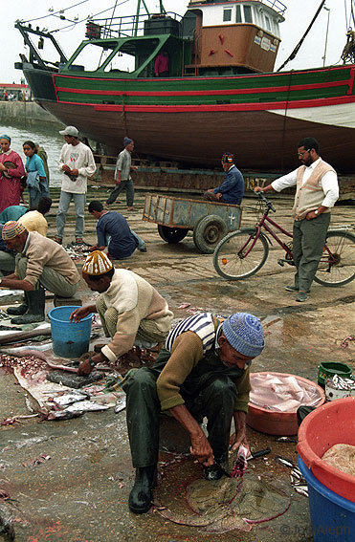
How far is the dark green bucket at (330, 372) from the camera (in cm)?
360.7
